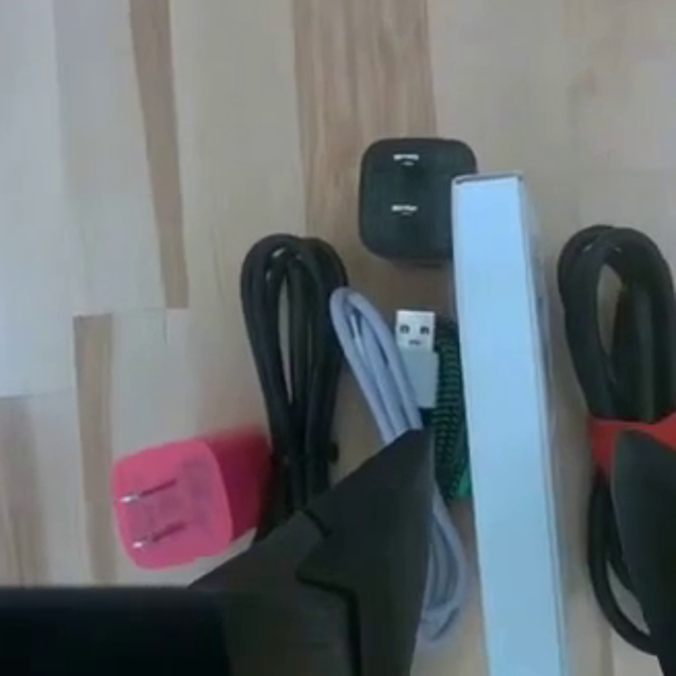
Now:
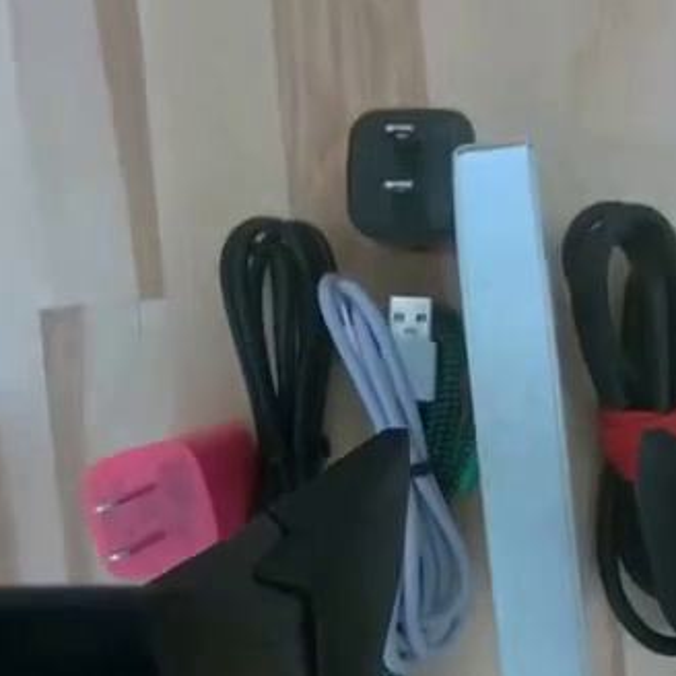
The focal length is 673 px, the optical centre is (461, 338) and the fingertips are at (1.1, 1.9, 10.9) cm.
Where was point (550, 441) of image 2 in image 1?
[534, 447]
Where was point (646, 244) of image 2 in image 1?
[633, 265]
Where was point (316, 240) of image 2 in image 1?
[329, 256]
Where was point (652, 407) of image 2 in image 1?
[638, 416]
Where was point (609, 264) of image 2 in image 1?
[599, 284]
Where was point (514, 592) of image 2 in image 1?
[501, 587]
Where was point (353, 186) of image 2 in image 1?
[364, 208]
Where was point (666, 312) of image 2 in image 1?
[652, 328]
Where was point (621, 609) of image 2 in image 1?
[608, 607]
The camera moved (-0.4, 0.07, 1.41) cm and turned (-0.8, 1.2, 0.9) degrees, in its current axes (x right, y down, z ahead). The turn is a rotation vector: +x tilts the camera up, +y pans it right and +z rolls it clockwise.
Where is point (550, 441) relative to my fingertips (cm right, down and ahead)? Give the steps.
Match in image 1: (534, 447)
Lens distortion: small
Without the rotation = (534, 447) rotated by (0.8, -1.2, -0.9) degrees = (521, 436)
Disparity in x = 521 - 550 = -29 px
Pixels from centre = 521 - 461 = 60 px
Depth = (focal length · move right - pixels from centre · move ahead) / disparity = (673 · (-0.4) - 60 · 1.41) / (-29) = (-269.2 - 84.6) / (-29) = -353.8 / (-29) = 12.2 cm
Right of the camera = (x - centre x) · depth / focal length = (550 - 461) · 12.2 / 673 = 1.6 cm
Down from the camera = (y - centre y) · depth / focal length = (441 - 338) · 12.2 / 673 = 1.9 cm
From the fingertips = (right, down, depth) - fingertips = (1.6, 1.9, 12.2) - (1.1, 1.9, 10.9) = (0.5, 0.0, 1.3) cm
If I closed now, would that point be between the fingertips? maybe
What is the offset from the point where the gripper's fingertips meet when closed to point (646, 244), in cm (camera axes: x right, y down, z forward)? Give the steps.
Match in image 1: (633, 265)
Lens distortion: small
Without the rotation = (633, 265) rotated by (0.8, -1.2, -0.9) degrees = (617, 253)
Disparity in x = 617 - 646 = -29 px
Pixels from centre = 617 - 461 = 156 px
Depth = (focal length · move right - pixels from centre · move ahead) / disparity = (673 · (-0.4) - 156 · 1.41) / (-29) = (-269.2 - 219.96) / (-29) = -489.16 / (-29) = 16.9 cm
Right of the camera = (x - centre x) · depth / focal length = (646 - 461) · 16.9 / 673 = 4.6 cm
Down from the camera = (y - centre y) · depth / focal length = (244 - 338) · 16.9 / 673 = -2.4 cm
From the fingertips = (right, down, depth) - fingertips = (4.6, -2.4, 16.9) - (1.1, 1.9, 10.9) = (3.5, -4.3, 6.0) cm
If I closed now, would that point be between the fingertips? no
